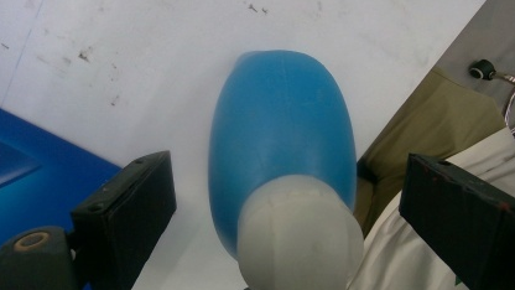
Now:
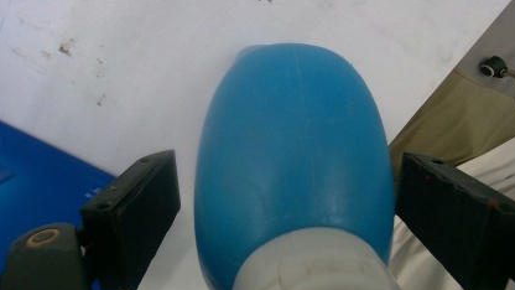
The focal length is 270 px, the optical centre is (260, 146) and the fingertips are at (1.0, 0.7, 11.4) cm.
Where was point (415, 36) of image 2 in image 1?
[394, 41]
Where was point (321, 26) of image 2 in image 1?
[311, 34]
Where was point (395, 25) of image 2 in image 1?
[377, 32]
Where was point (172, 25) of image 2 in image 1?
[179, 34]
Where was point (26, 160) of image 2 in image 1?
[50, 154]
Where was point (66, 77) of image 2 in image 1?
[84, 80]
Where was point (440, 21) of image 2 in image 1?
[416, 28]
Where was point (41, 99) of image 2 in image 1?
[61, 101]
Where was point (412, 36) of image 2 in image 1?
[392, 41]
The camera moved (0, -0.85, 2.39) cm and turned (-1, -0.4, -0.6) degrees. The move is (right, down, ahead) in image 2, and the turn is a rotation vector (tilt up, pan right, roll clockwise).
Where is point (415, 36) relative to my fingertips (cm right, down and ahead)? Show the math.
Same point in image 1: (394, 41)
Lens distortion: small
Corrected for the turn = (394, 41) rotated by (1, 0.4, 0.6) degrees = (398, 37)
Disparity in x = 398 - 415 = -17 px
Pixels from centre = 398 - 260 = 138 px
Depth = (focal length · move right - pixels from centre · move ahead) / disparity = (270 · 0 - 138 · 2.39) / (-17) = (0 - 329.82) / (-17) = -329.82 / (-17) = 19.4 cm
Right of the camera ≈ 11.3 cm
Down from the camera ≈ -8.0 cm
From the fingertips = (right, down, depth) - fingertips = (11.3, -8.0, 19.4) - (1.0, 0.7, 11.4) = (10.3, -8.7, 8.0) cm
Would closing now pinch that exact spot? no
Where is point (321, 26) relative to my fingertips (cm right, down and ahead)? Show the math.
Same point in image 1: (311, 34)
Lens distortion: small
Corrected for the turn = (311, 34) rotated by (1, 0.4, 0.6) degrees = (315, 29)
Disparity in x = 315 - 321 = -6 px, too small to triangulate
Estimated depth ≈ 19.6 cm
Right of the camera = (x - centre x) · depth / focal length = (321 - 260) · 19.6 / 270 = 4.4 cm
Down from the camera = (y - centre y) · depth / focal length = (26 - 146) · 19.6 / 270 = -8.7 cm
From the fingertips = (right, down, depth) - fingertips = (4.4, -8.7, 19.6) - (1.0, 0.7, 11.4) = (3.4, -9.4, 8.2) cm
Would closing now pinch that exact spot? no
